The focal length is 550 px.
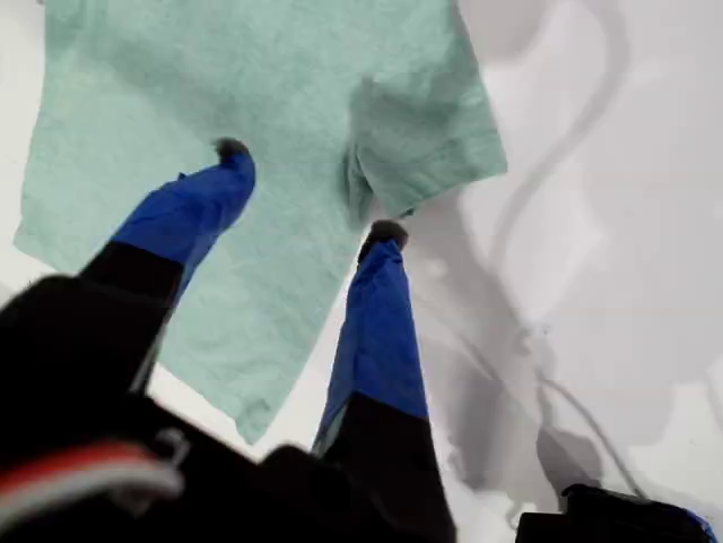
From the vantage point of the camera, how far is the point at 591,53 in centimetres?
25.9

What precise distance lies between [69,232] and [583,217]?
0.362 meters

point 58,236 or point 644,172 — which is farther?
point 58,236

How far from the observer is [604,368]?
0.954ft

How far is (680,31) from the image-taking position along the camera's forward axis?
24.2cm

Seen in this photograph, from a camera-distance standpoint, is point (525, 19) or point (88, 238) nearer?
point (525, 19)

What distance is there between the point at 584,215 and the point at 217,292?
0.232m

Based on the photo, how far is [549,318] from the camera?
0.297 metres

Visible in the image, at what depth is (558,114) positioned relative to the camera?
27.2 centimetres

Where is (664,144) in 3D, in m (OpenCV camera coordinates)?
(0.140, -0.058, 0.255)

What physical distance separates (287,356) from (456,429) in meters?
0.119

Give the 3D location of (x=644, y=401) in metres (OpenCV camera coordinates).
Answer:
(0.146, 0.066, 0.286)

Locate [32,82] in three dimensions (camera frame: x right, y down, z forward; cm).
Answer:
(-23.9, -14.0, 41.1)

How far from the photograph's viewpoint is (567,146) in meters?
0.274

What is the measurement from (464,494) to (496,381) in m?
0.079

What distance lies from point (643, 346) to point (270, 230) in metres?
0.216

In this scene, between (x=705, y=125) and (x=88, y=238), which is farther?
(x=88, y=238)

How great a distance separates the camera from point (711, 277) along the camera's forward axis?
0.260 meters

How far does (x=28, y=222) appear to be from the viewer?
1.453 feet

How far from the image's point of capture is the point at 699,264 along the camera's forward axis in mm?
260

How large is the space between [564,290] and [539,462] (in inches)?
4.06
